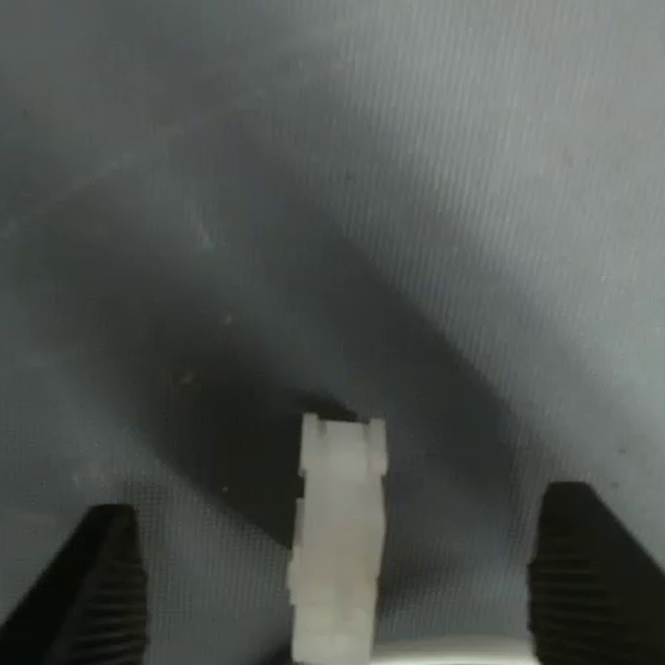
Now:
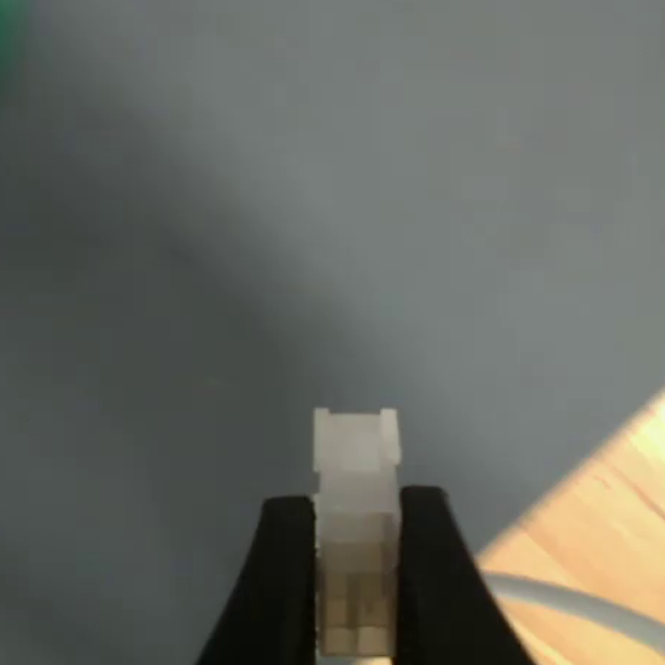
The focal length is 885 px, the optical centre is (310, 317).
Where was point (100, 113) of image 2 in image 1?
out of view
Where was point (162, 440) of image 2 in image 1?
out of view
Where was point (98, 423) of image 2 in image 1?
out of view
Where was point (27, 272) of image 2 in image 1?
out of view
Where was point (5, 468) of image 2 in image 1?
out of view
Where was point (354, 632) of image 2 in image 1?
moved
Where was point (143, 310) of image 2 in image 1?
out of view
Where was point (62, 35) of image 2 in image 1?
out of view
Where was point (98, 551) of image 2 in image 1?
out of view
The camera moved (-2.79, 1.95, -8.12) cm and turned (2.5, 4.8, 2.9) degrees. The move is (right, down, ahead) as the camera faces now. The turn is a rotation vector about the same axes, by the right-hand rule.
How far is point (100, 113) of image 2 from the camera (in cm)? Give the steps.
Same point in image 1: out of view, so can't triangulate
Depth by eye ≈ 19.4 cm
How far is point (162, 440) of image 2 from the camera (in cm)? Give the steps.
Same point in image 1: out of view, so can't triangulate
Depth by eye ≈ 21.9 cm
